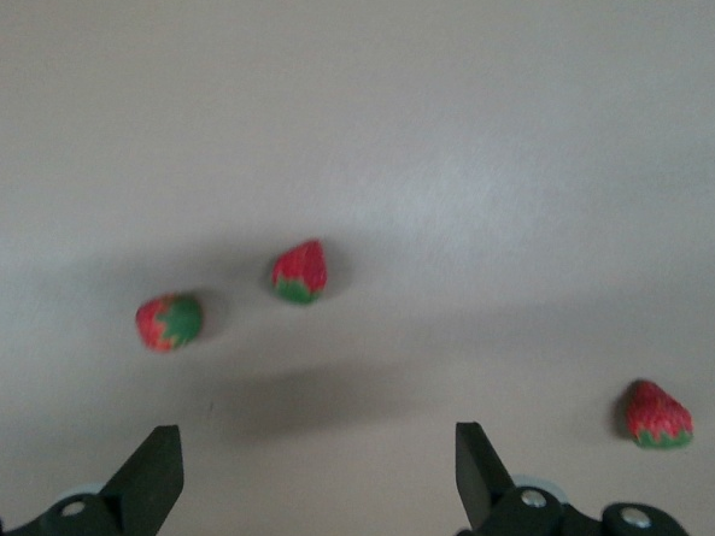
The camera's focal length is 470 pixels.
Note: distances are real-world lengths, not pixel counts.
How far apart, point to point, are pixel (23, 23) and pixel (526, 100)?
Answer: Roughly 28.5 centimeters in a straight line.
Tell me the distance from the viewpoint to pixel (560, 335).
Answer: It's 27.3 centimeters away.
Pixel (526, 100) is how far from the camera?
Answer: Maybe 26.5 centimeters.
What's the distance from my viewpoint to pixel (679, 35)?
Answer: Its depth is about 26.4 centimeters.
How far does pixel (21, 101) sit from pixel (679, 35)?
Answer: ~37.4 centimeters
